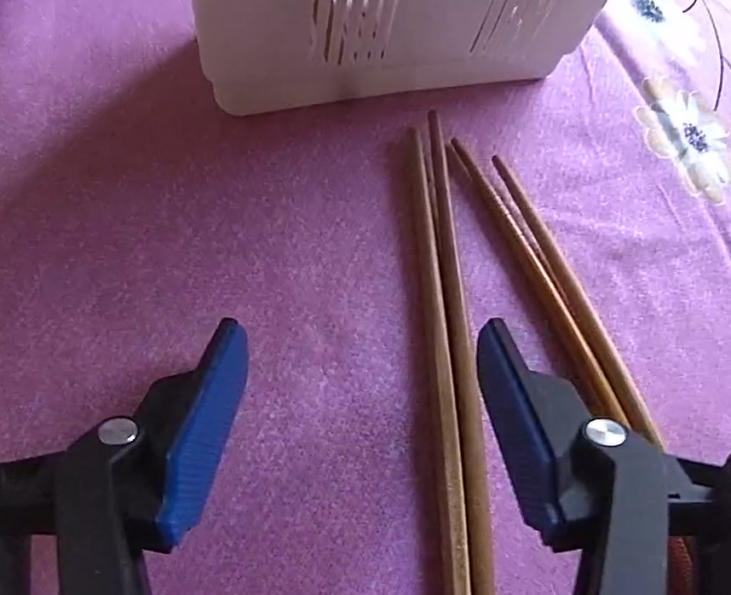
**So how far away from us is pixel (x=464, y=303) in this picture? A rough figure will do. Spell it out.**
Fifteen centimetres.

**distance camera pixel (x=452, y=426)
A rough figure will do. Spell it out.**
Fourteen centimetres.

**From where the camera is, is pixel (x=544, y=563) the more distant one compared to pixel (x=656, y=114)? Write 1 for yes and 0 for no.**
0

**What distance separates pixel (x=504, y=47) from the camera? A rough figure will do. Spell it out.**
Sixteen centimetres.

